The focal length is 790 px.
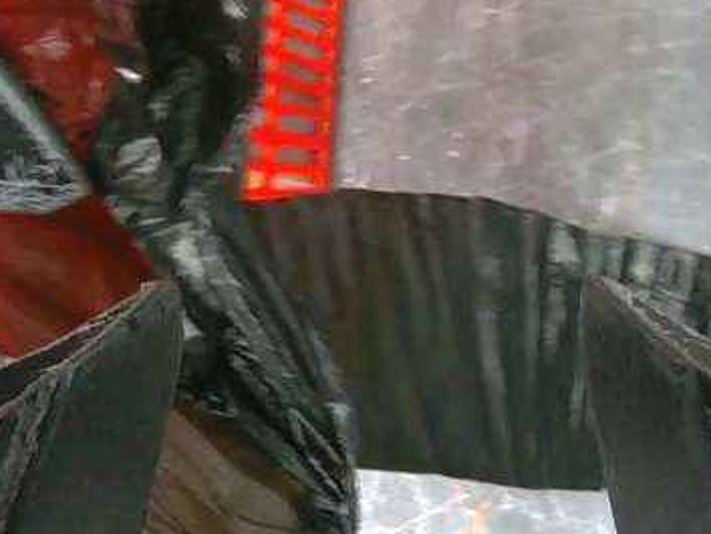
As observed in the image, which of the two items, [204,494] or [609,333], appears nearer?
[609,333]

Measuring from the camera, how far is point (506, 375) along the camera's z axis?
404mm

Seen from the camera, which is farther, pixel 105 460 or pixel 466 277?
pixel 466 277

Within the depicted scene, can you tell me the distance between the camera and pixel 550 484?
0.396 meters

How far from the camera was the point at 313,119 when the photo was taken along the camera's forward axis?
453mm

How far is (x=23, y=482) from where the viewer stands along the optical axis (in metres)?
0.088

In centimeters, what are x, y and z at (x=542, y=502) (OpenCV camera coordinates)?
(9.3, 11.6, 39.9)

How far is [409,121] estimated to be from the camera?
445 millimetres

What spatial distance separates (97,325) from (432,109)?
340mm

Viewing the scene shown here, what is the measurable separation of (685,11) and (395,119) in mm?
169

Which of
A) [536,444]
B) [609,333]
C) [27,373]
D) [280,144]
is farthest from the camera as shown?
[280,144]

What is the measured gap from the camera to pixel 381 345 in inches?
17.32

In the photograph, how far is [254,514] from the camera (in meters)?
0.183

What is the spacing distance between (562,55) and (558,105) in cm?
2.6

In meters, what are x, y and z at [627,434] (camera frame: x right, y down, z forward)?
(0.042, 0.025, 0.121)

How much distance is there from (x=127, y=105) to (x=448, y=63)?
0.986ft

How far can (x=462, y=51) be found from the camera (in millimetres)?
422

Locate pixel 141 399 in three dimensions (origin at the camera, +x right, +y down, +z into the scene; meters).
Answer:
(-0.033, 0.021, 0.127)

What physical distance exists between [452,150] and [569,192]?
0.073m

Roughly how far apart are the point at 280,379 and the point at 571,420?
24.9 centimetres

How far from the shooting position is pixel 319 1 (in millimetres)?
445

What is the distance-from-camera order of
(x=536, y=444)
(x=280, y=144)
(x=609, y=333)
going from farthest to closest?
(x=280, y=144) → (x=536, y=444) → (x=609, y=333)

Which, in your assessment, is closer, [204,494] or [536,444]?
[204,494]
